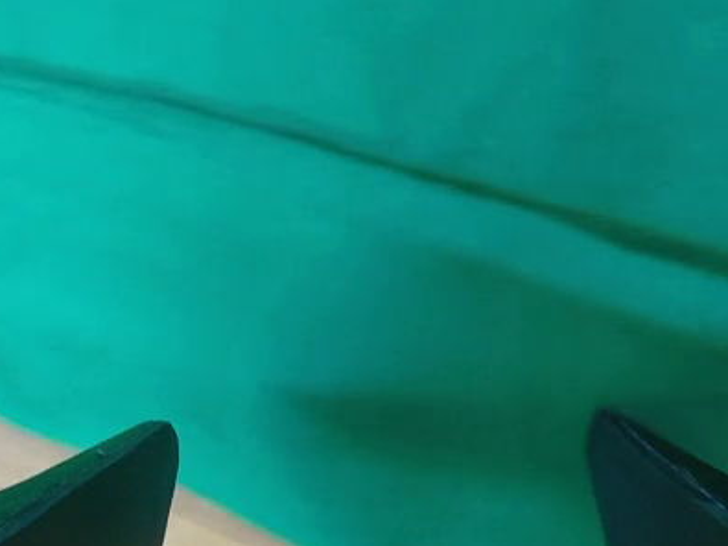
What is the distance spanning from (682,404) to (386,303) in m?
0.065

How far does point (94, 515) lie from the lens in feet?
0.360

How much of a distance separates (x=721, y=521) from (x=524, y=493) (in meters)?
0.078

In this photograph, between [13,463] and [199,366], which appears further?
[13,463]

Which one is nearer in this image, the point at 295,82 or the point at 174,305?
the point at 295,82

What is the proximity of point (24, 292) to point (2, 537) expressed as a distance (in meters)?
0.145

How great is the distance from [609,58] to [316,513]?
0.429ft

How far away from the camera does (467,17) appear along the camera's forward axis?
0.140 m

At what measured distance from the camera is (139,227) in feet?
0.624

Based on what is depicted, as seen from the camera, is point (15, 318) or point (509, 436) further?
point (15, 318)

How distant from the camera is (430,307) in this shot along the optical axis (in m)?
0.158

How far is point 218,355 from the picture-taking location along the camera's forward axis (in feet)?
0.621

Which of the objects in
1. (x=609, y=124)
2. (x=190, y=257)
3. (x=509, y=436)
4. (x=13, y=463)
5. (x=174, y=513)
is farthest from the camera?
(x=13, y=463)

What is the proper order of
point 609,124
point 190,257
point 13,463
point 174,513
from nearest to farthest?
point 609,124 → point 190,257 → point 174,513 → point 13,463

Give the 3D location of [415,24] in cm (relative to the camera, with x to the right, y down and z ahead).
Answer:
(1.0, -4.7, 14.5)

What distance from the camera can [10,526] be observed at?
0.293 ft

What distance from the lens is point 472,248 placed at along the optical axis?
0.492 ft

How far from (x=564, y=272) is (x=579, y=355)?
18 mm

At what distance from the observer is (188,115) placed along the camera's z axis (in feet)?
0.572

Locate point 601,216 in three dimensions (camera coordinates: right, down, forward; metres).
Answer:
(0.045, -0.011, 0.137)

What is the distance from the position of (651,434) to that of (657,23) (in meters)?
0.071

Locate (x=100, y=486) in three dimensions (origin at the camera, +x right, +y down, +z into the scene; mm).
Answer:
(-41, 33, 112)

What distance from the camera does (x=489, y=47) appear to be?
139mm
